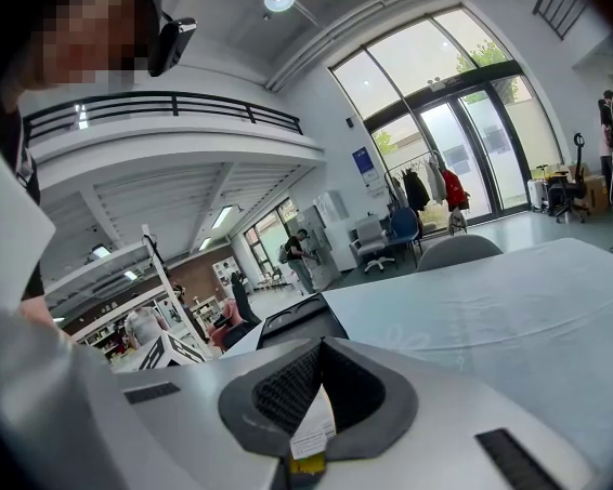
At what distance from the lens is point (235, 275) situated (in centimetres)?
213.4

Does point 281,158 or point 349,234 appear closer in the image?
point 281,158

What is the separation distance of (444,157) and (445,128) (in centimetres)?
55.7

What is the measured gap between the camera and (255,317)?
2.106 meters

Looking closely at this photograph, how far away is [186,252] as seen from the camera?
4.890 metres

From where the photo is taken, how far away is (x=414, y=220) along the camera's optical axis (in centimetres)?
210.7

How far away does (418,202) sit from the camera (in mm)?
2405

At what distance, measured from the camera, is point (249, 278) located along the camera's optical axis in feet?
17.391

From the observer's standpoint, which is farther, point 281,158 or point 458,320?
point 281,158

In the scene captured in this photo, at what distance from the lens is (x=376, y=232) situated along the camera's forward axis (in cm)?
260.9

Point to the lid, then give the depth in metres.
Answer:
(298,316), 0.409 metres

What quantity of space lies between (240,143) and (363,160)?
2.199 m

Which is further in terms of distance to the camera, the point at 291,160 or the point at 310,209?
the point at 310,209

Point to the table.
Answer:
(513, 304)

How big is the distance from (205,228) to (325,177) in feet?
11.035

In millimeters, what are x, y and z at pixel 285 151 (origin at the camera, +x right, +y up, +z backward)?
(-369, 1553, -2561)

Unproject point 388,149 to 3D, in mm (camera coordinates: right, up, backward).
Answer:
(1566, 1918, -2773)

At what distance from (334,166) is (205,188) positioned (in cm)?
258.7

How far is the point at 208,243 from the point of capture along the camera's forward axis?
5075mm
